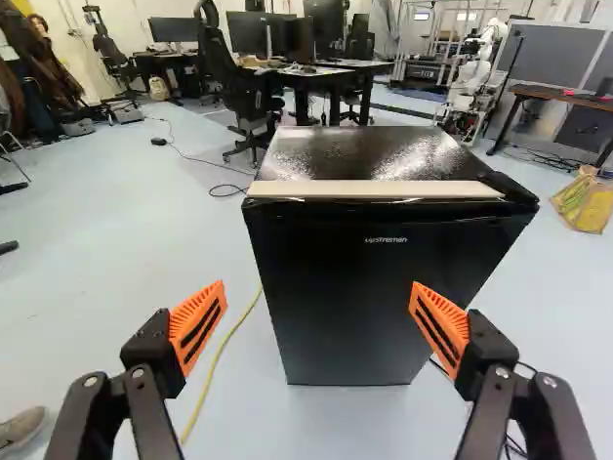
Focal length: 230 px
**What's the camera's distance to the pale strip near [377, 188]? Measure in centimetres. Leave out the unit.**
40

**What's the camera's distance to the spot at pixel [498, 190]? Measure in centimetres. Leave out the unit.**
38

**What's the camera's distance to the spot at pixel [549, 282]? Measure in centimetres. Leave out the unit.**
120

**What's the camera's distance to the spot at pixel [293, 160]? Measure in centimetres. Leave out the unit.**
50

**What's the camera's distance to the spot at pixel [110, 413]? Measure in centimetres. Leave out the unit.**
10

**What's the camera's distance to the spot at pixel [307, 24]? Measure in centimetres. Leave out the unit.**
213

